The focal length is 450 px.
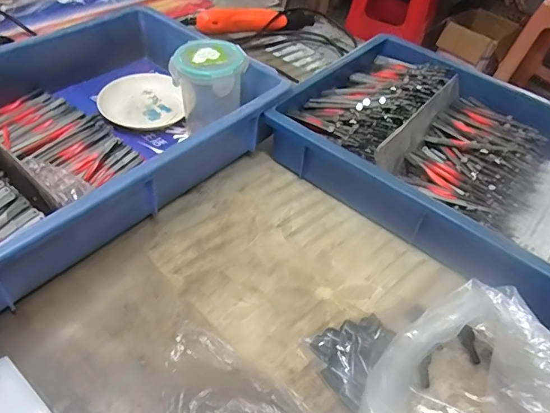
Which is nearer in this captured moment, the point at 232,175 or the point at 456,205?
the point at 456,205

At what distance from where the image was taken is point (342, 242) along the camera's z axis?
0.478 meters

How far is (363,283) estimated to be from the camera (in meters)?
0.443

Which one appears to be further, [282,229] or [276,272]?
[282,229]

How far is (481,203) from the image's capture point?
18.13 inches

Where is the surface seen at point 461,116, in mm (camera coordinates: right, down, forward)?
(235, -112, 561)

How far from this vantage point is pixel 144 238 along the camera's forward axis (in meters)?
0.446

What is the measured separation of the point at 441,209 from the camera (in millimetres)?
442

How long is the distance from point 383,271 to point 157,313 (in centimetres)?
22.4

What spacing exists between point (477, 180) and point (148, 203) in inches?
13.62

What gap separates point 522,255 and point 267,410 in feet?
0.945

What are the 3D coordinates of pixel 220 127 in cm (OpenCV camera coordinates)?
(-5.5, -8.0, 45.5)

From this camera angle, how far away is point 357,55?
60.9 cm

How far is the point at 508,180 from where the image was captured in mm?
483

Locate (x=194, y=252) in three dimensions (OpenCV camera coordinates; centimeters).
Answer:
(-8.1, 4.6, 44.8)

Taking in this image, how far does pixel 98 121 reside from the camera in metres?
0.533

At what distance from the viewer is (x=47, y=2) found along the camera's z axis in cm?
77.6

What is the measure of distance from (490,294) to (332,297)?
0.143 meters

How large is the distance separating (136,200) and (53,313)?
0.120m

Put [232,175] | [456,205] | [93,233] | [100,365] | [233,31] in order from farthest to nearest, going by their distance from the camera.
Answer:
[233,31], [232,175], [456,205], [93,233], [100,365]

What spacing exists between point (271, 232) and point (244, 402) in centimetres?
18.3

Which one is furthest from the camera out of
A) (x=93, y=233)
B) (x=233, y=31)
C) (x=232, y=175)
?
(x=233, y=31)

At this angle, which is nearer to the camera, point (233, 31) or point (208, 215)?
point (208, 215)
